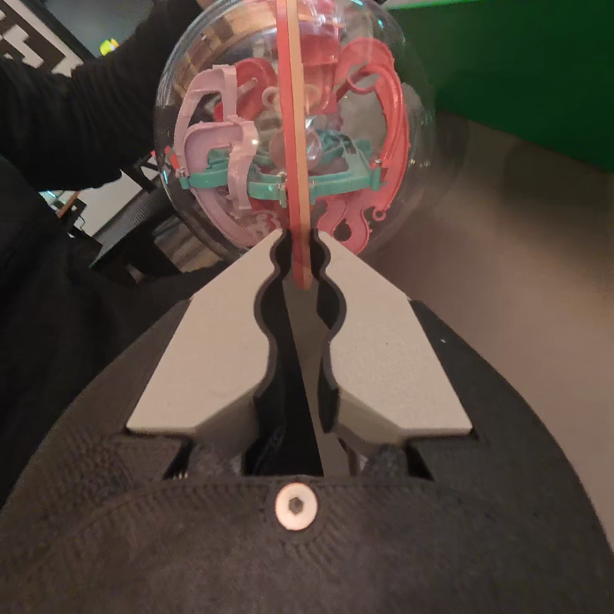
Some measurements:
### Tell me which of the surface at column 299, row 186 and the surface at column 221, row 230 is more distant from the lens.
surface at column 221, row 230

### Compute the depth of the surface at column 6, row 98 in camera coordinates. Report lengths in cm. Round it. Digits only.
32

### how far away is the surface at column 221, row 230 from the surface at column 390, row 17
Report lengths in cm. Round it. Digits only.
12

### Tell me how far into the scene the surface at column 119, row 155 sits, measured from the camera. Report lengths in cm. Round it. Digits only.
41

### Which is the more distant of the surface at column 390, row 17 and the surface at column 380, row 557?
surface at column 390, row 17

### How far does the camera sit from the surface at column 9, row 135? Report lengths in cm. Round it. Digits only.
32

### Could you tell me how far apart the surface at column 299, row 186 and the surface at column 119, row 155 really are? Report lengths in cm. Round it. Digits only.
39

